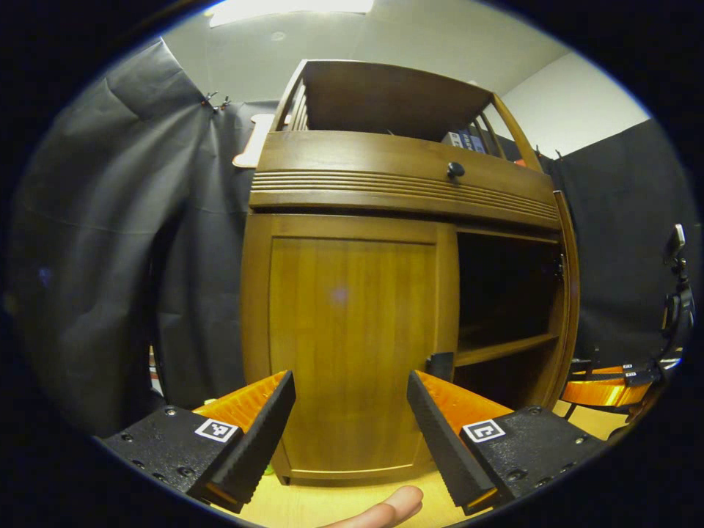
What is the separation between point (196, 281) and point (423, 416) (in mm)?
709

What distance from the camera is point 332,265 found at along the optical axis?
0.885ft

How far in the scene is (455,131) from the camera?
0.646 metres

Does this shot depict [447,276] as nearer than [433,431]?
No

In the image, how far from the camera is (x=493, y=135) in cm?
50.2

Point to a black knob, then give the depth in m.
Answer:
(455, 171), 0.288 m

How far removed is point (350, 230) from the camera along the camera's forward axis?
0.276 metres

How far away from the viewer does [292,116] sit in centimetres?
44.4

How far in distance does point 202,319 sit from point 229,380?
9.58 inches

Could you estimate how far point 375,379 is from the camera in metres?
0.256

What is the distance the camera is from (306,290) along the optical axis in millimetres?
262

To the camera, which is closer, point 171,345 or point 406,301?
point 406,301

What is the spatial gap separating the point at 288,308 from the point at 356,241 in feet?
0.388

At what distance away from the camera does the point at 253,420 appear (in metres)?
0.078

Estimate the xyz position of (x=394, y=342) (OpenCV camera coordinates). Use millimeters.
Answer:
(52, 108, 266)

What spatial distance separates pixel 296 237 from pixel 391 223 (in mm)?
117

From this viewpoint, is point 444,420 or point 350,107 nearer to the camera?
point 444,420

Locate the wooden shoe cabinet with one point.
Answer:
[353,331]

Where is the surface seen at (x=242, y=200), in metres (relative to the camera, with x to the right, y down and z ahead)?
(-0.343, -0.227, 0.655)

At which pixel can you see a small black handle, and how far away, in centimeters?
(439, 365), 23.8 centimeters
